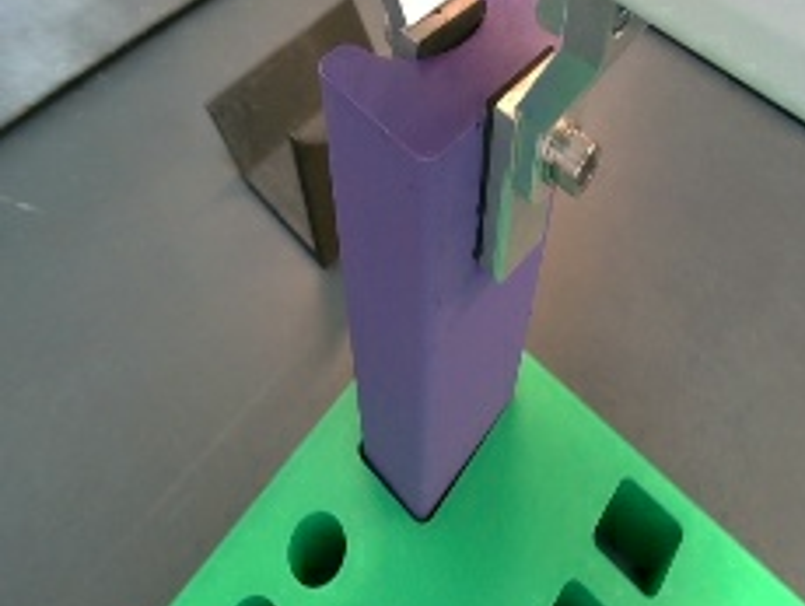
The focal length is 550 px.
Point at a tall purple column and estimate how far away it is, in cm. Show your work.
Position in the image: (435, 345)
Edges: (409, 509), (438, 58)
Apparent size = √((438 − 409)² + (509 − 58)²) = 452 px
Actual size ≈ 13.0 cm
Depth = focal length × actual size / apparent size = 550 × 13.0 / 452 = 15.8 cm
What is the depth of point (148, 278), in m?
0.325
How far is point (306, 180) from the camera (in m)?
0.289
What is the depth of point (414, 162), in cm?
11.2
